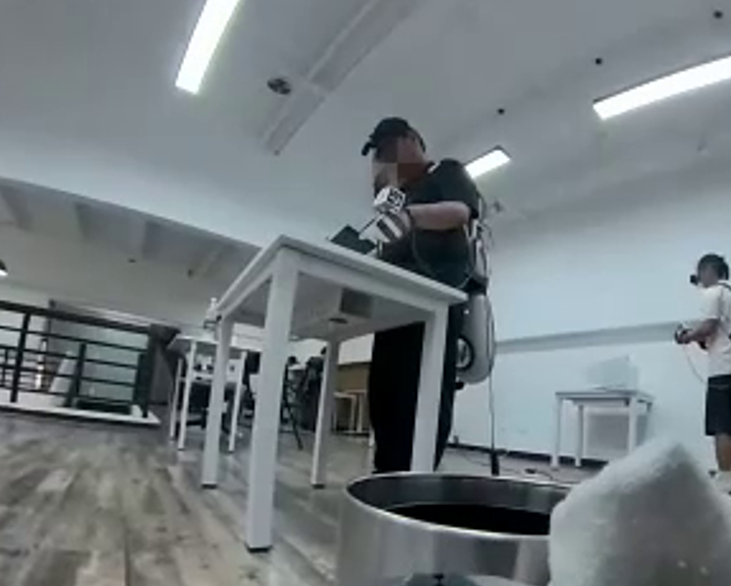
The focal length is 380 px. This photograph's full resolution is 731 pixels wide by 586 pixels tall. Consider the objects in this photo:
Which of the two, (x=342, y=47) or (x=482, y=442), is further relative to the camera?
(x=482, y=442)

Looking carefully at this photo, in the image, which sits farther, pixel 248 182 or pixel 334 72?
pixel 248 182

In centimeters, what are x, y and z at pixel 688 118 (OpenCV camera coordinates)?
(281.9, -180.5, 280.8)

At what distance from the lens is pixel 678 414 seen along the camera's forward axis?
107.50 inches

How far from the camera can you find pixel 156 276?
6.128 m

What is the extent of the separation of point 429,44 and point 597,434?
410.2cm

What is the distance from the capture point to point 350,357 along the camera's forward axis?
21.537 ft

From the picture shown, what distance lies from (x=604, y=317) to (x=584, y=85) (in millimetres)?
2298

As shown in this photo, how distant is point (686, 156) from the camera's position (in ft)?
10.248

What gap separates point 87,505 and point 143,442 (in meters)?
1.806

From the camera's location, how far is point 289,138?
15.091 feet

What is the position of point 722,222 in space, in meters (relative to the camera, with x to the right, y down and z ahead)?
(3.279, -0.882, 2.812)

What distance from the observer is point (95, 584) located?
0.496 meters

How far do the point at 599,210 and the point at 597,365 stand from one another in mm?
1992

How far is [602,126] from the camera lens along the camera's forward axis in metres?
3.367

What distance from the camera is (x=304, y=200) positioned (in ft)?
16.669

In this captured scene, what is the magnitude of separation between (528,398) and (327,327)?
12.030 ft

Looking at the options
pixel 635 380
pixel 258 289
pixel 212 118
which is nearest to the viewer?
pixel 258 289

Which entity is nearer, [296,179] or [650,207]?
[650,207]

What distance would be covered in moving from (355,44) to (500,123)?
5.261 feet

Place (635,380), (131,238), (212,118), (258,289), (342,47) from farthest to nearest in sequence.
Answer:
(131,238) → (212,118) → (342,47) → (635,380) → (258,289)

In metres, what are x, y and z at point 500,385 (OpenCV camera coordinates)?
(1.714, 1.148, 4.597)

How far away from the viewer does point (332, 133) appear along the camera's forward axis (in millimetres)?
4509
